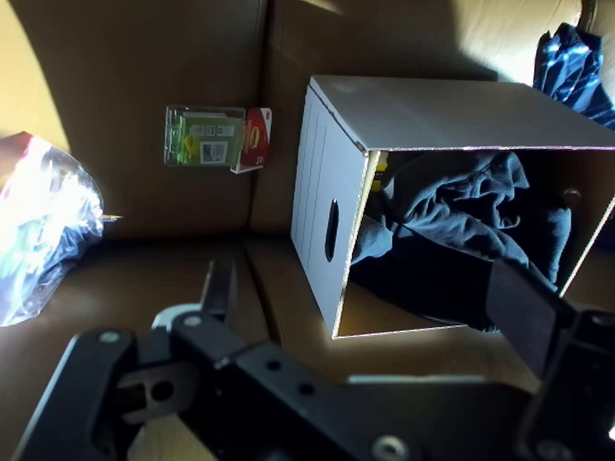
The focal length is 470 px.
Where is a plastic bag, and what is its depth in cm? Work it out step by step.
Pixel: (51, 225)
Edges: (18, 322), (69, 155)
Size in pixels = sqrt((69 - 18)^2 + (322 - 155)^2) = 175 px
Actual size ≈ 24.7 cm
Depth = focal length * actual size / size in pixels = 470 * 24.7 / 175 = 66.3 cm
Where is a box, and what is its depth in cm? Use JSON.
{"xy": [373, 116], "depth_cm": 62.4}
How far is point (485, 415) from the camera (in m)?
0.088
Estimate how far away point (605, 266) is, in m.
0.982
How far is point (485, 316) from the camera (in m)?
0.731
